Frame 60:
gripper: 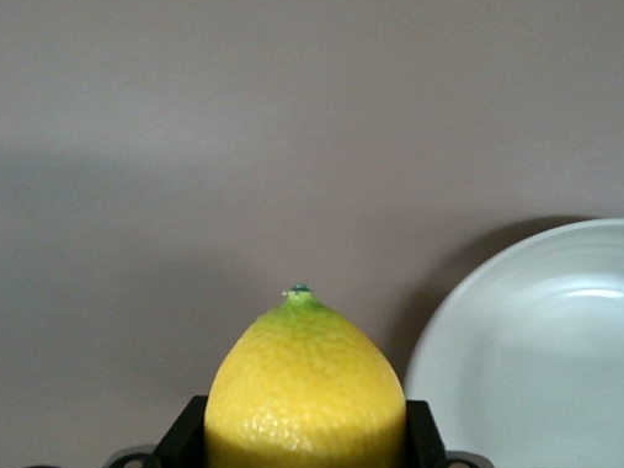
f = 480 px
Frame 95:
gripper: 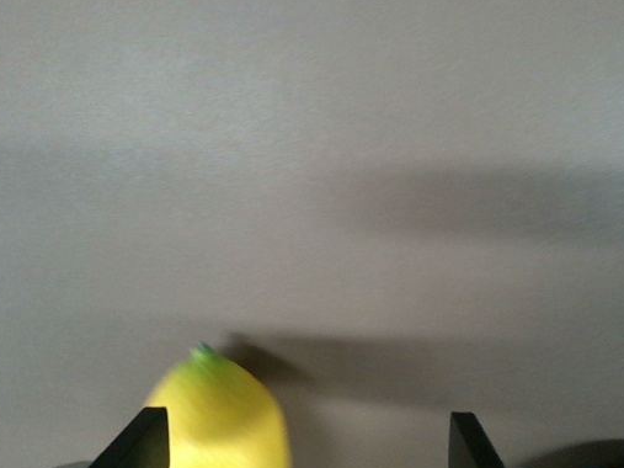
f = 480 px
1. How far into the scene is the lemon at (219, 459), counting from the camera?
about 18.5 cm
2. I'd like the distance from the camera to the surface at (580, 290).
about 20.5 cm
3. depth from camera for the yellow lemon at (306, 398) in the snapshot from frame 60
about 12.2 cm
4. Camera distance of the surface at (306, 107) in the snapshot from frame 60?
about 25.3 cm
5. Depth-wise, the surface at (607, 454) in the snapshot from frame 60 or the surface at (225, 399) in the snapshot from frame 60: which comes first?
the surface at (225, 399) in the snapshot from frame 60
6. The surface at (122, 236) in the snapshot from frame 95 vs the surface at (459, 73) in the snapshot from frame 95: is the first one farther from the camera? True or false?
true
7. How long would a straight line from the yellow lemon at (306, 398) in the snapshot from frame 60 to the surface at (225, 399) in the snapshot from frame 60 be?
about 2.4 cm
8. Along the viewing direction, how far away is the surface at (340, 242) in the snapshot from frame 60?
about 25.7 cm
